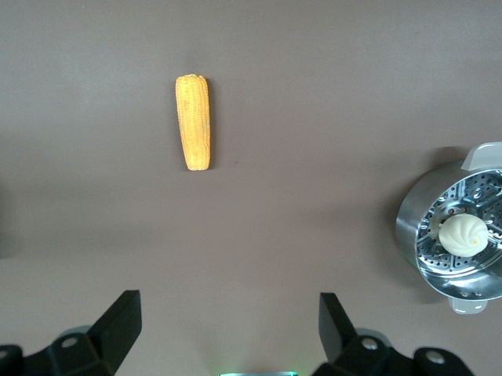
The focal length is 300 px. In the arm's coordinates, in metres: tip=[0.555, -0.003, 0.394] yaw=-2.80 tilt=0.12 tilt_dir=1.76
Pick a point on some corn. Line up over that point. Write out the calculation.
Corn: at (193, 121)
Going straight down, the gripper lands at: (248, 170)
Offset right in the image ≈ -0.086 m
Offset up in the image ≈ 0.087 m
Image right, in the arm's axes = (cos(yaw), sin(yaw)) = (cos(-2.80), sin(-2.80)) = (-0.942, -0.335)
Image up, in the arm's axes = (-sin(yaw), cos(yaw)) = (0.335, -0.942)
Move = offset right × image right + offset up × image up = -0.086 × (-0.942, -0.335) + 0.087 × (0.335, -0.942) = (0.110, -0.053) m
Goal = tip + move = (0.555, -0.003) + (0.110, -0.053) = (0.665, -0.056) m
Distance to move = √(0.110² + (-0.053)²) = 0.122 m
Lined up before the move (within 0.02 m)? 0.122 ≥ 0.02, so no
